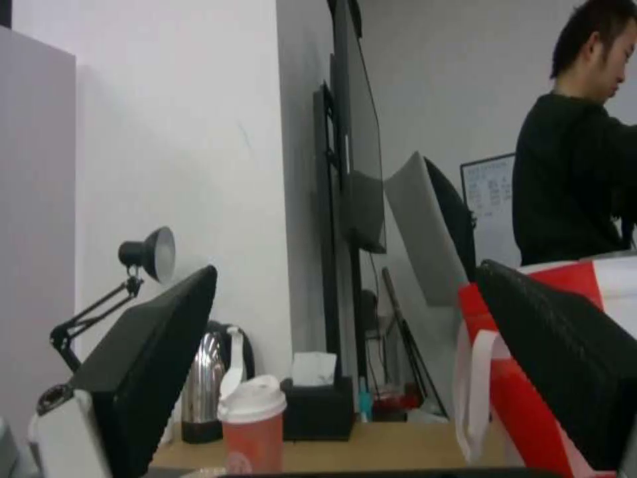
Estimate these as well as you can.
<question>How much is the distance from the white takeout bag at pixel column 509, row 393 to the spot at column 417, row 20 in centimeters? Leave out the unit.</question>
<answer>333.0</answer>
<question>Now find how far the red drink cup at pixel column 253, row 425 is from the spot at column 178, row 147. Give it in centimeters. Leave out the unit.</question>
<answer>93.2</answer>
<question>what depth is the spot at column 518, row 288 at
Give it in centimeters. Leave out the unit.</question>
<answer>10.2</answer>
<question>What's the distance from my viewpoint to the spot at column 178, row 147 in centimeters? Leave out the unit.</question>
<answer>111.3</answer>
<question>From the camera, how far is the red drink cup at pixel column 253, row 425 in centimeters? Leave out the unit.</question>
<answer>38.2</answer>
